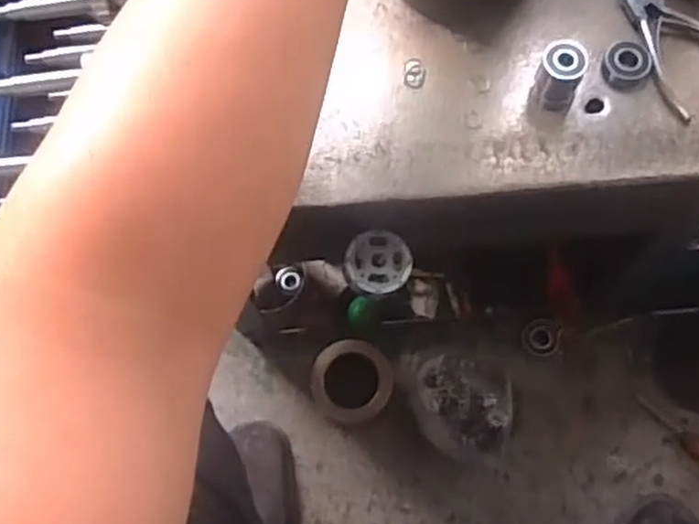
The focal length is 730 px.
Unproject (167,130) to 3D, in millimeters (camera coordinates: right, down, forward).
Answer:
(-59, -43, 236)

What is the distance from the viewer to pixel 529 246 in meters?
0.892

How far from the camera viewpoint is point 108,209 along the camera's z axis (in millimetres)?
221

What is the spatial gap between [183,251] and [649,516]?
0.765 m

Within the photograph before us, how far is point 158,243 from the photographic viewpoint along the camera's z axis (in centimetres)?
23.2

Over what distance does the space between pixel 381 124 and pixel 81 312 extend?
14.36 inches

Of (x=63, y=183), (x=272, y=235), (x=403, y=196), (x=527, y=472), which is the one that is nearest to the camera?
(x=63, y=183)

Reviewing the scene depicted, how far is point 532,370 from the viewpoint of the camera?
903 millimetres

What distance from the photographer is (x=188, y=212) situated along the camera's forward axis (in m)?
0.239

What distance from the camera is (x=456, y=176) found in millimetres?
528

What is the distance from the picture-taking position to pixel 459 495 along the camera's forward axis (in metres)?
0.884

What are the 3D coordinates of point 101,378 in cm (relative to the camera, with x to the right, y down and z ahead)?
(-7.4, 3.5, 22.0)

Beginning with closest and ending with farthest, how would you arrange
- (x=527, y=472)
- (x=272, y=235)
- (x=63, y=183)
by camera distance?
(x=63, y=183) → (x=272, y=235) → (x=527, y=472)

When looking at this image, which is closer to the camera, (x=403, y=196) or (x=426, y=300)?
(x=403, y=196)

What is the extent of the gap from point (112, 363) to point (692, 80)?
491mm

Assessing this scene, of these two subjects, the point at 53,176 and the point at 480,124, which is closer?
the point at 53,176

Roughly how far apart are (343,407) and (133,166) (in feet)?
1.979

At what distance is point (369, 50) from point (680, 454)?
62.9 cm

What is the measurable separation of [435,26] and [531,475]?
548 mm

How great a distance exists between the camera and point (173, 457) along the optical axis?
245 mm

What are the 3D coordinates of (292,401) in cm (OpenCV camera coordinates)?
(-7.2, 17.5, 91.9)

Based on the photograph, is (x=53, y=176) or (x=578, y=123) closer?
(x=53, y=176)

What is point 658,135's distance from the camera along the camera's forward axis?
0.530 meters
